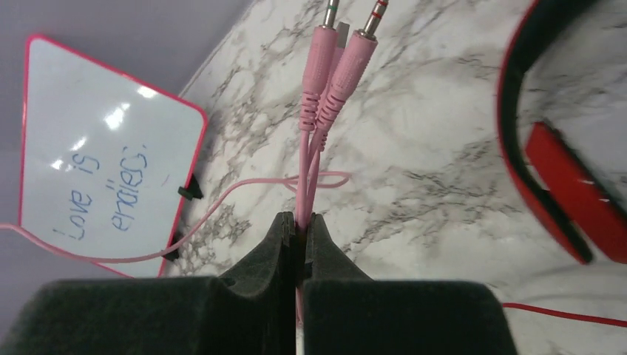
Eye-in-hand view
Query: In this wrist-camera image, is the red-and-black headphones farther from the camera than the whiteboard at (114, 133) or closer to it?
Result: Closer
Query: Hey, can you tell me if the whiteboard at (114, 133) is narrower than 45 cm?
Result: Yes
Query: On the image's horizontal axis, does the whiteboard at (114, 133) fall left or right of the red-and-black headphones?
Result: Left
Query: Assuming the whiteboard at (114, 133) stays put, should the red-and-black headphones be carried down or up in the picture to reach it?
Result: Up
